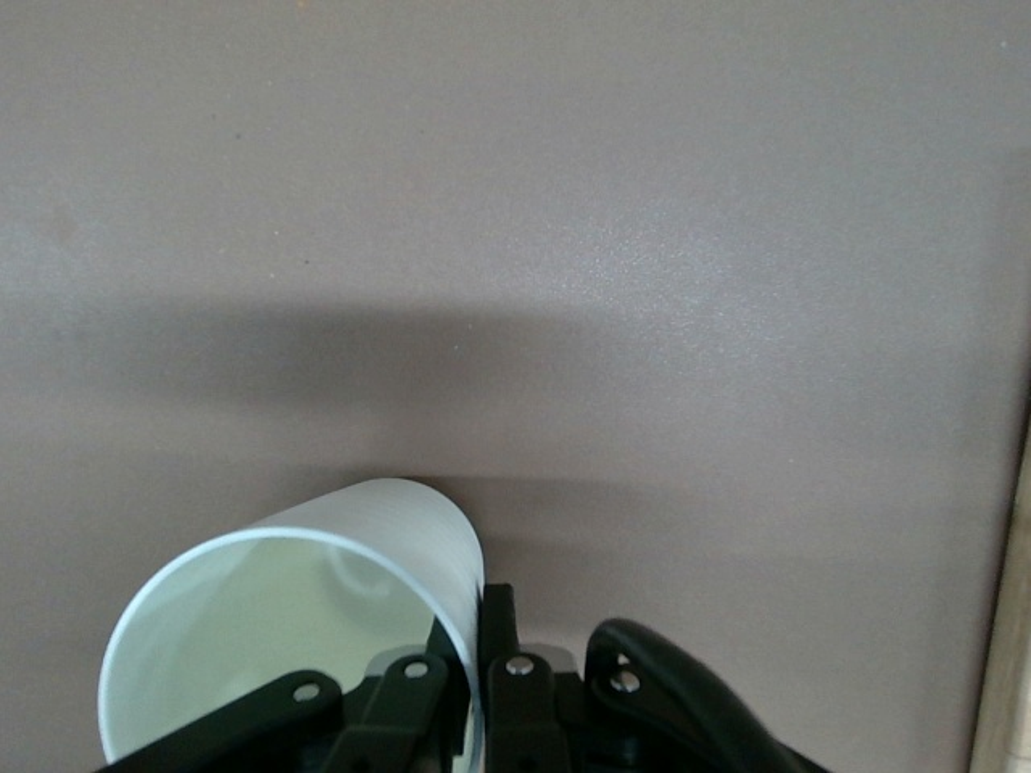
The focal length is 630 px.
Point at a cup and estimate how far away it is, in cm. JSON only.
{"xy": [339, 580], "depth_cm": 20.8}
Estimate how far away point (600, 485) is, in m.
0.195
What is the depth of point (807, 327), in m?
0.189
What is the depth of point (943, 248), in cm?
18.6
